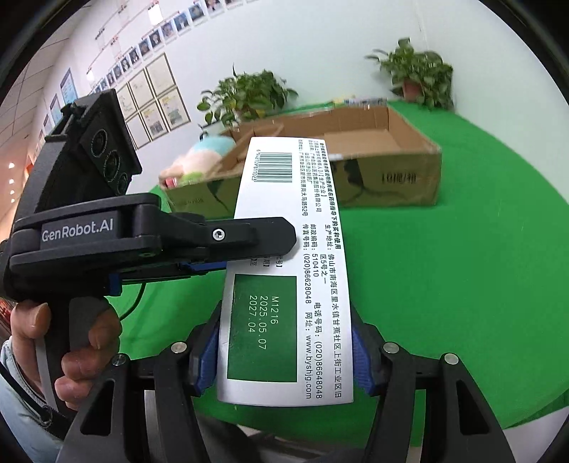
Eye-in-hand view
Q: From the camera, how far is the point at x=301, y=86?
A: 42.7 in
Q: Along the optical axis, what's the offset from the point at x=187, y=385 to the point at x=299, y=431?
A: 2.3 in
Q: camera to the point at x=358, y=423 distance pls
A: 4.5 in
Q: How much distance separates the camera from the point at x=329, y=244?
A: 4.5 in
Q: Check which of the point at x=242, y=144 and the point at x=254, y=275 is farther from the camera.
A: the point at x=242, y=144
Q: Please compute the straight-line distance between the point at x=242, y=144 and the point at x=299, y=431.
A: 19.0 in
